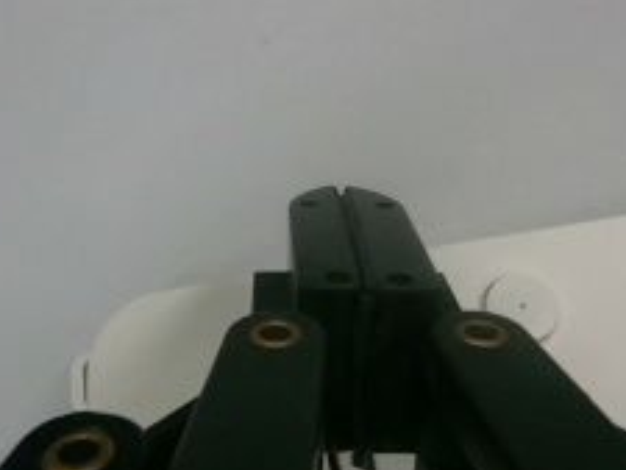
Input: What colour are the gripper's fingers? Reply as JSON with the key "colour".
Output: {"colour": "black"}
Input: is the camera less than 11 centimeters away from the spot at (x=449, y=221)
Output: no
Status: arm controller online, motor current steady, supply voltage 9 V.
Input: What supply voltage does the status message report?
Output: The reported supply voltage is 9 V.
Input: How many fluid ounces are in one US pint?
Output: 16 US fluid ounces
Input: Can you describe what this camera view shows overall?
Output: A dark gripper with its two fingers closed together reaches up from the bottom of the view. Behind it is a white object with a rounded corner and a small round disc on its surface. The rest of the background is a plain, pale grey surface.
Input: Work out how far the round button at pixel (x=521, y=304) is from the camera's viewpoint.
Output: 12.3 centimeters
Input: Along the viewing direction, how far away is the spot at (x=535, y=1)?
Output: 20.1 centimeters
